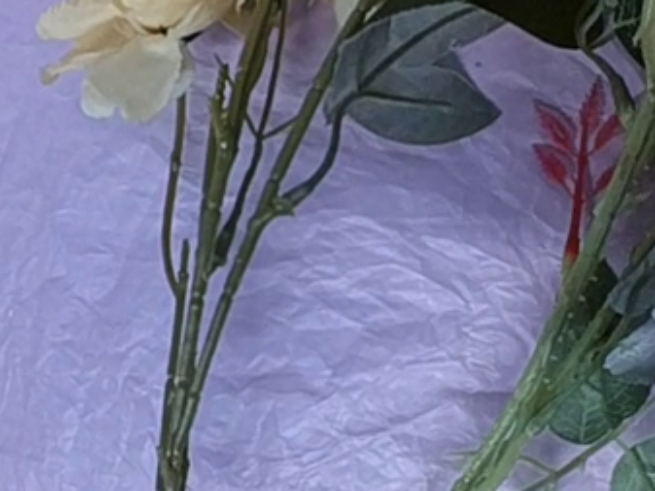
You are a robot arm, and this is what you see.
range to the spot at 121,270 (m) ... 0.190
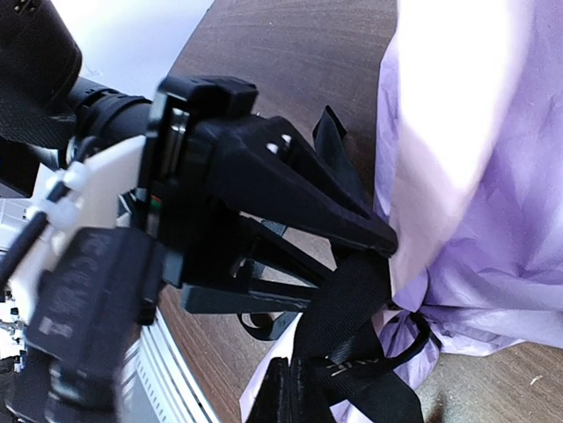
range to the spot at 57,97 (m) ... 0.094
